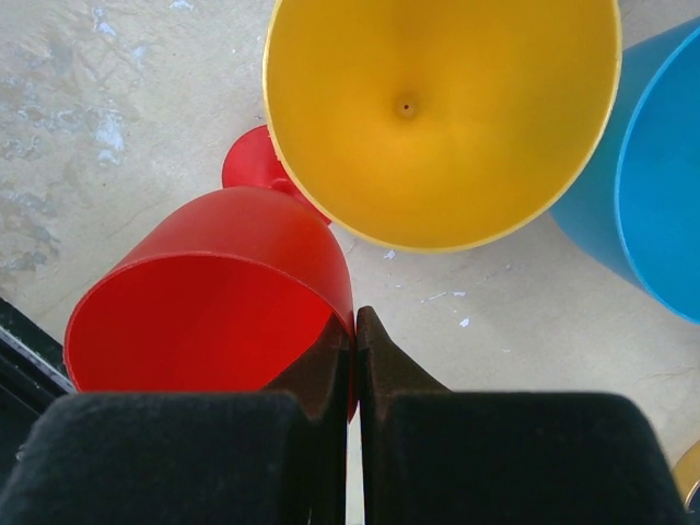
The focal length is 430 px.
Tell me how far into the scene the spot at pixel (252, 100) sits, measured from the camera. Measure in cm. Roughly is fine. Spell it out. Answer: Twenty-six centimetres.
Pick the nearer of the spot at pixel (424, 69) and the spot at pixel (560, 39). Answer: The spot at pixel (560, 39).
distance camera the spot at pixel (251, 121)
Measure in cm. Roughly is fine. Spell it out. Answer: Twenty-six centimetres.
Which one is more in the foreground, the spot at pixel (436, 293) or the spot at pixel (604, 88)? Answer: The spot at pixel (604, 88).
